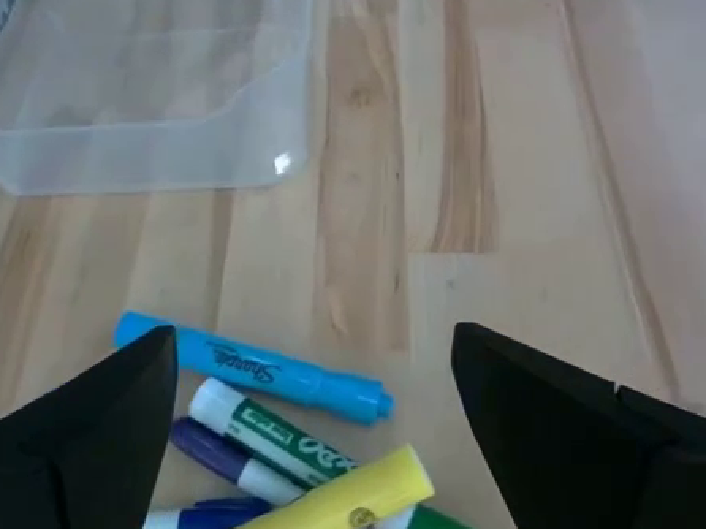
### How far must the end effector travel sideways and vertically to aim directly at the blue marker at (x=252, y=368), in m?
0.022 m left, then 0.057 m down

### In the approach direction, what's the distance between the fingertips and the blue marker at (x=252, y=368), in m?
0.086 m

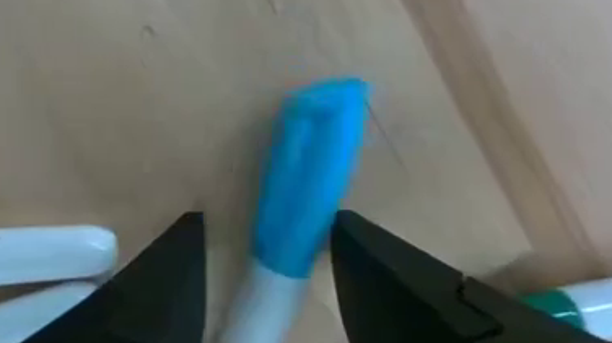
### How far must the end effector travel sideways and vertically to aim directly at the blue-capped marker at (x=301, y=194), in m?
0.003 m right, then 0.014 m up

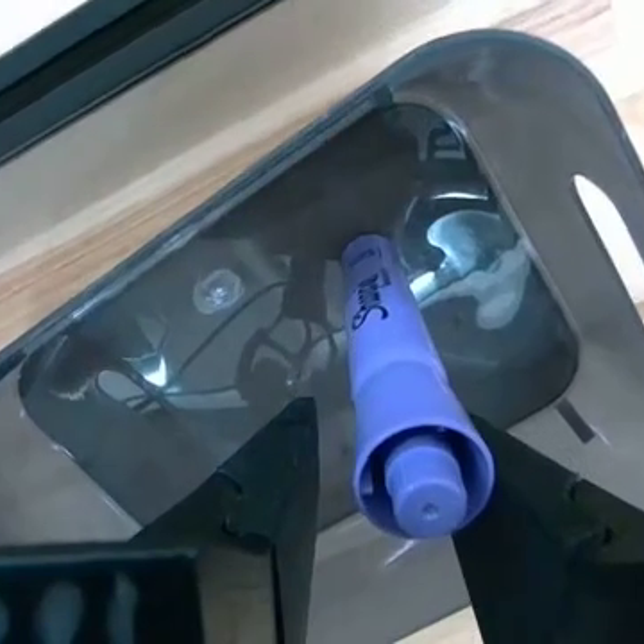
### How far must the end effector travel sideways and vertically to aim directly at the purple marker at (x=380, y=340), in m?
0.001 m left, then 0.017 m up

